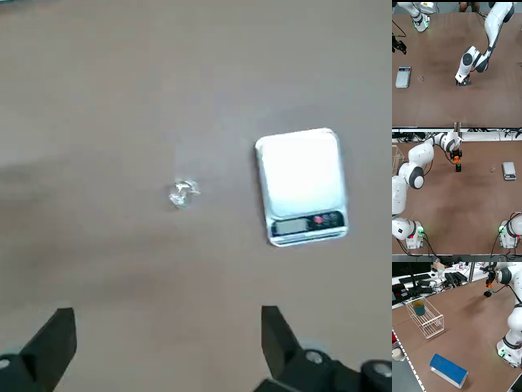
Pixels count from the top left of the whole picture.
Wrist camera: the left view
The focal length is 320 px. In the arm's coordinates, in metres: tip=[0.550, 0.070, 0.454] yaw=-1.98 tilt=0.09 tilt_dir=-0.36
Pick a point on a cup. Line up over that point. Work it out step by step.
Cup: pixel (182, 193)
Where the gripper would land: (186, 221)
Offset right in the picture ≈ -0.007 m
Offset up in the picture ≈ 0.051 m
Picture right, in the arm's axes = (cos(yaw), sin(yaw)) = (cos(-1.98), sin(-1.98)) = (-0.398, -0.917)
Picture up, in the arm's axes = (-sin(yaw), cos(yaw)) = (0.917, -0.398)
Move = offset right × picture right + offset up × picture up = -0.007 × (-0.398, -0.917) + 0.051 × (0.917, -0.398) = (0.050, -0.014) m
Goal = tip + move = (0.550, 0.070) + (0.050, -0.014) = (0.600, 0.056) m
Distance to move = √(0.050² + (-0.014)²) = 0.052 m
Already lined up (within 0.02 m)? 0.052 ≥ 0.02, so no
